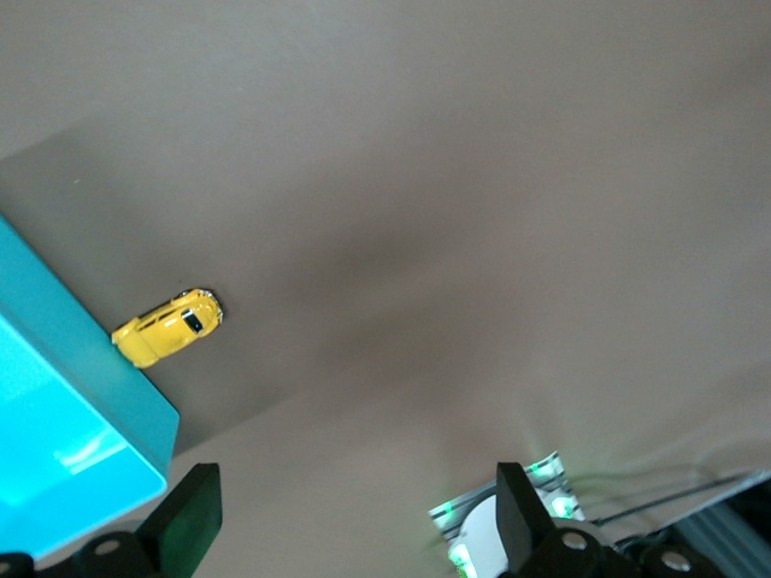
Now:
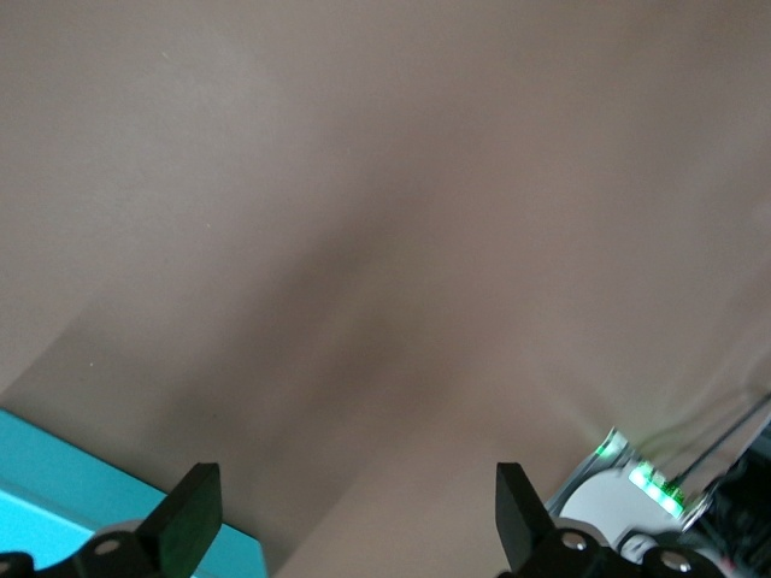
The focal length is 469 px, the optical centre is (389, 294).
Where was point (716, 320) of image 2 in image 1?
[699, 392]
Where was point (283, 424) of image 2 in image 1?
[242, 316]
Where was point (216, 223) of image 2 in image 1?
[248, 89]
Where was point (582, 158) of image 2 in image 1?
[639, 176]
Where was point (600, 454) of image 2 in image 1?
[534, 471]
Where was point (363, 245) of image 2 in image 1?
[385, 172]
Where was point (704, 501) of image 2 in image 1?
hidden
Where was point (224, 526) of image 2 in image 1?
[152, 388]
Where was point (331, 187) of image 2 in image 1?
[377, 100]
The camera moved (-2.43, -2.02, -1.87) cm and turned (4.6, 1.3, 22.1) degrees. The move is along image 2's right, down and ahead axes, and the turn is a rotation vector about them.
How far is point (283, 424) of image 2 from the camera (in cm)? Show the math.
Same point in image 1: (242, 316)
Lens distortion: small
Without the rotation = (242, 316) rotated by (-4.6, -1.3, -22.1) degrees = (255, 410)
Disparity in x = 255 − 283 = -28 px
Pixels from centre = 255 − 389 = -134 px
Depth = (focal length × move right − pixels from centre × move ahead) ÷ disparity = (469 × (-2.43) − (-134) × (-1.87)) ÷ (-28) = (-1139.67 − 250.58) ÷ (-28) = -1390.25 ÷ (-28) = 49.7 cm
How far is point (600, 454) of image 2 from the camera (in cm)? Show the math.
Same point in image 1: (534, 471)
Lens distortion: small
Without the rotation = (534, 471) rotated by (-4.6, -1.3, -22.1) degrees = (591, 445)
Disparity in x = 591 − 600 = -9 px, too small to triangulate
Depth ≈ 65.3 cm
